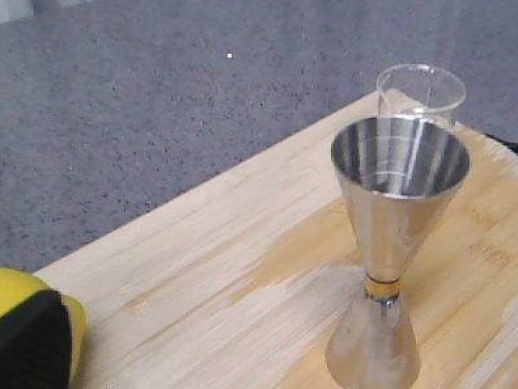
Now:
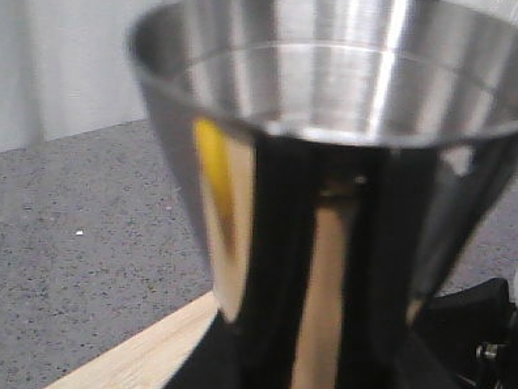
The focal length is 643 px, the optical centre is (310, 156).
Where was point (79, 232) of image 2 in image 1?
[228, 55]
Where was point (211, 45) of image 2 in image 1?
moved
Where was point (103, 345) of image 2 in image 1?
[269, 142]
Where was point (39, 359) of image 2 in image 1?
[218, 151]
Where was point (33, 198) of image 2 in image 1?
[182, 26]
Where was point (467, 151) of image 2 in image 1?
moved
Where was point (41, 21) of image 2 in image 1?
out of view
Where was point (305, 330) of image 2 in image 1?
moved
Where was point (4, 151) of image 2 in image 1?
out of view
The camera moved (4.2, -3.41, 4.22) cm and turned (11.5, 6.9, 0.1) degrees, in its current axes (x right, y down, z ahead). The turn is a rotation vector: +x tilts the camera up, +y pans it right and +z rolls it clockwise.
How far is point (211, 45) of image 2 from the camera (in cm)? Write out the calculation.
In image 1: it moved, so can't triangulate
Estimated depth: about 9.6 cm
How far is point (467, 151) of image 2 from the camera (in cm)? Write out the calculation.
In image 1: it moved, so can't triangulate
Estimated depth: about 5.7 cm
